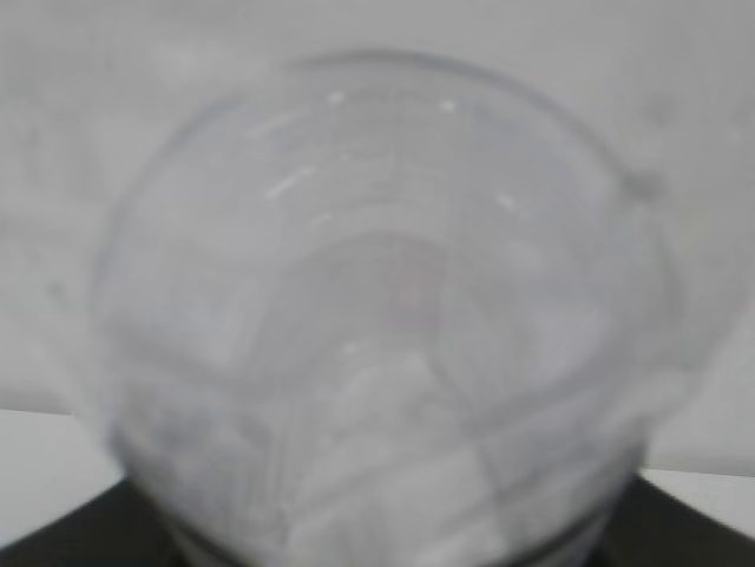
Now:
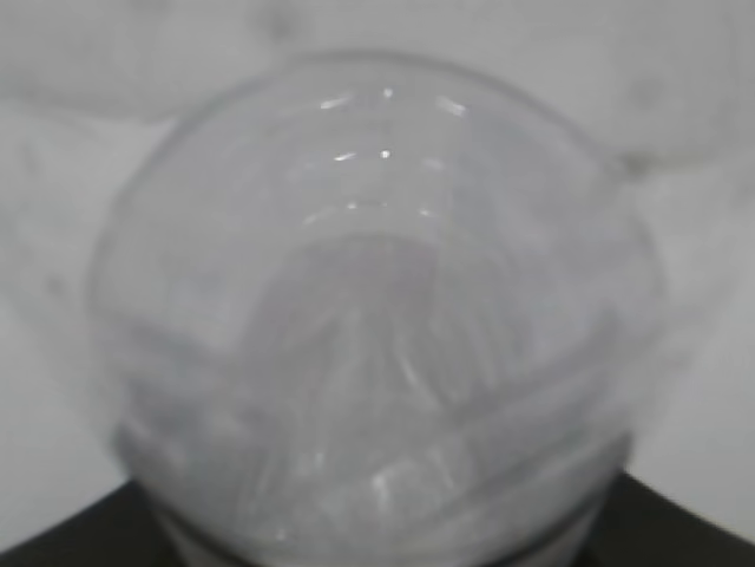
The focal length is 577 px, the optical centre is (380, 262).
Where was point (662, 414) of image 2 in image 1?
out of view
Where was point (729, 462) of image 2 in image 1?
out of view
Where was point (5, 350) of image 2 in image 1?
out of view
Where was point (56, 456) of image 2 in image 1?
out of view
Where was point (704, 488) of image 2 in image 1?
out of view
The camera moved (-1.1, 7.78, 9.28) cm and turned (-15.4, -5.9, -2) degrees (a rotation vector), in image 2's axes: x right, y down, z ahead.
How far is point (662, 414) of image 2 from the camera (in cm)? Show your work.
Match in image 1: out of view, so can't triangulate
Estimated depth: about 19.8 cm
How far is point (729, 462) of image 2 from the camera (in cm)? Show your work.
Match in image 1: out of view, so can't triangulate
Estimated depth: about 18.4 cm
